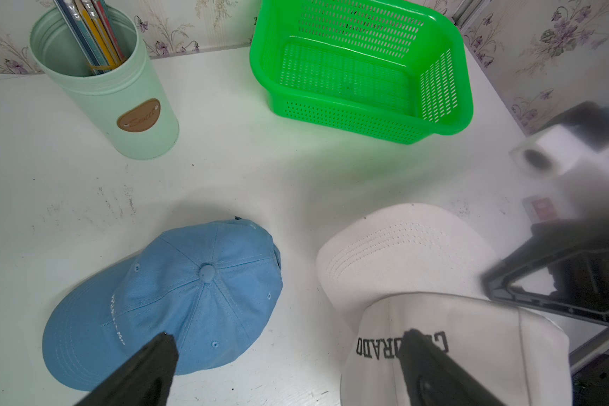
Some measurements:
Along the tool axis, the white cap @ (405, 262) sits beyond the tool tip by 9.4 cm.
The end effector points straight at the mint pencil cup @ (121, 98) after shifting 19.3 cm left and 7.0 cm up.
The mint pencil cup appears at a camera distance of 27.2 cm.
